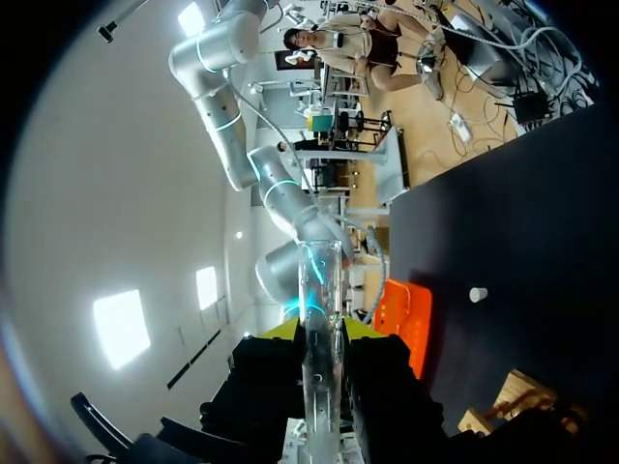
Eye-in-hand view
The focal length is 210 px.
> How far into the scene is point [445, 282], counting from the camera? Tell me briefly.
Point [445, 282] sits about 0.35 meters away.
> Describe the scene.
A gripper holds a clear cylindrical object in a lab-like room, with the view turned on its side. A silvery robot arm with glowing blue rings is in front of it, beside a dark table with an orange tray, a small white object and wooden pieces. A person sits in the background near equipment and cables.
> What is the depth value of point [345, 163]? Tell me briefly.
4.61 meters, roughly.
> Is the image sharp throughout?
No, it looks soft and slightly blurry, especially in the background and near the edges.
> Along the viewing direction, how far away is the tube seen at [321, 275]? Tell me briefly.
It's roughly 0.10 meters from the lens.
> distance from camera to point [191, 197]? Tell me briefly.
Estimated at 2.43 meters.
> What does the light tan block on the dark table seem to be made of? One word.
Wood
